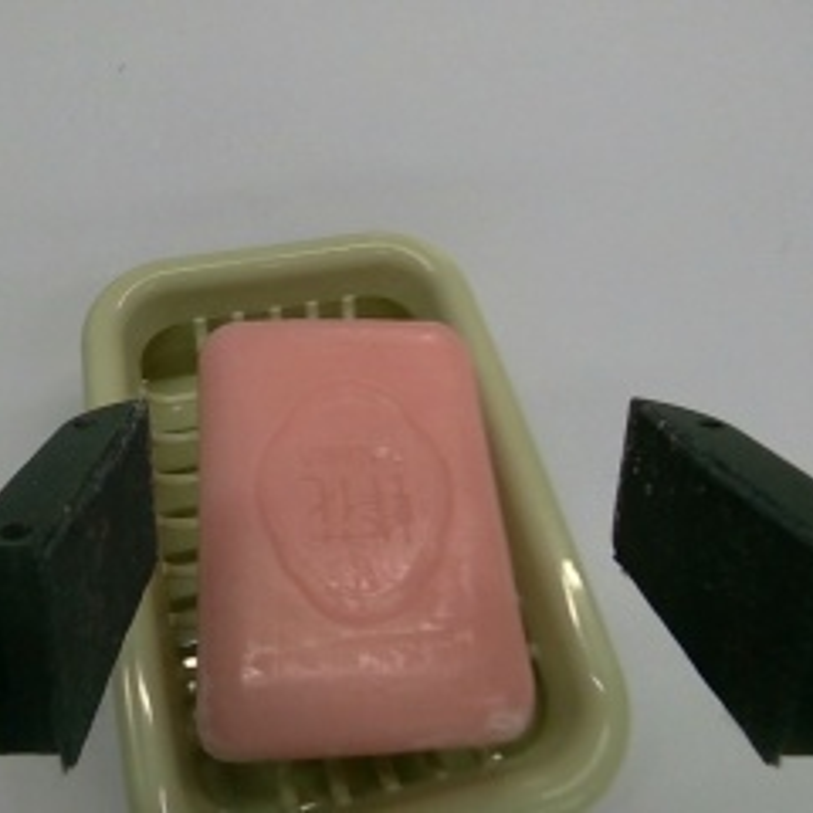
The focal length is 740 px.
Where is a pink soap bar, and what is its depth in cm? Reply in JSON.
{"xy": [360, 624], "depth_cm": 11.1}
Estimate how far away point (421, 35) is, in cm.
25.1
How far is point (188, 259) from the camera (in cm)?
16.1
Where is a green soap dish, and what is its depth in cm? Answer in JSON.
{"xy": [364, 276], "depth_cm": 16.8}
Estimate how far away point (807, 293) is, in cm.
20.7
